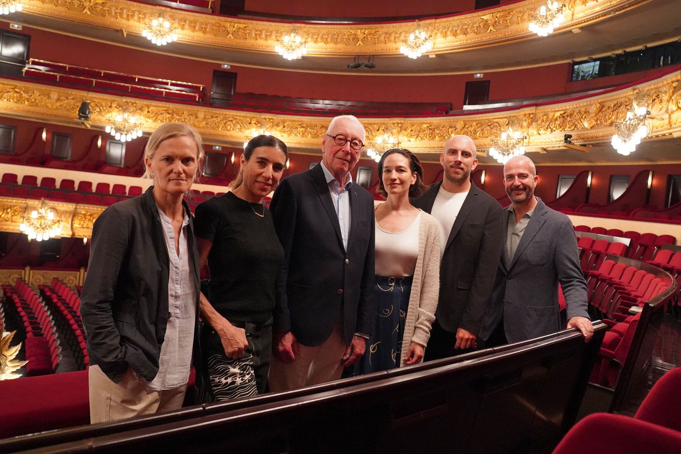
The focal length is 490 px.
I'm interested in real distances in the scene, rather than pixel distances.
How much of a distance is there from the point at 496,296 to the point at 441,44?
38.4ft

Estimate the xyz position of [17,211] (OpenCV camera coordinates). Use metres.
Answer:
(-6.99, -0.34, 10.66)

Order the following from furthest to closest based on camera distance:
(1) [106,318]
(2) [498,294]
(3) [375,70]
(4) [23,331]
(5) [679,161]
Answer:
1. (3) [375,70]
2. (5) [679,161]
3. (4) [23,331]
4. (2) [498,294]
5. (1) [106,318]

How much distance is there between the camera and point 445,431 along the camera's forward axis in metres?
1.24

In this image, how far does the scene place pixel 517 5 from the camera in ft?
36.0

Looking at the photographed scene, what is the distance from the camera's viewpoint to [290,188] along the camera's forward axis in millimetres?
1748

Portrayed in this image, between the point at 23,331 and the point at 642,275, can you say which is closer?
the point at 642,275

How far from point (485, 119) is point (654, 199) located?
12.7 ft

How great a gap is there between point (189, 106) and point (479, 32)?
791cm

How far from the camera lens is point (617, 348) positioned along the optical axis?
10.2 ft

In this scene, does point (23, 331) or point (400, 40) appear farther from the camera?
point (400, 40)

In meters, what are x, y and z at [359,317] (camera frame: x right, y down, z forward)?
(0.07, 0.35, 1.88)

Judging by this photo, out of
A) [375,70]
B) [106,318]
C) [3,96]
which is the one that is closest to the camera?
[106,318]

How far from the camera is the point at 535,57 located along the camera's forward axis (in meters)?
12.2

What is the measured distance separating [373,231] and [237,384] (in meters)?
0.78

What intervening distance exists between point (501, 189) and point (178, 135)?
12.0m

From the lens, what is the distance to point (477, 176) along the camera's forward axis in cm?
1304

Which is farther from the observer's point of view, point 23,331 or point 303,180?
point 23,331

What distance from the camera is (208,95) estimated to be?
49.6ft

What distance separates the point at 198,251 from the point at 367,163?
44.5 ft

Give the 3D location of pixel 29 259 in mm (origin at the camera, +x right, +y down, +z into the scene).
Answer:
(-7854, 830, 12438)

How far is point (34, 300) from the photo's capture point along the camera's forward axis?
8758 millimetres

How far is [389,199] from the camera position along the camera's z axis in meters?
2.05
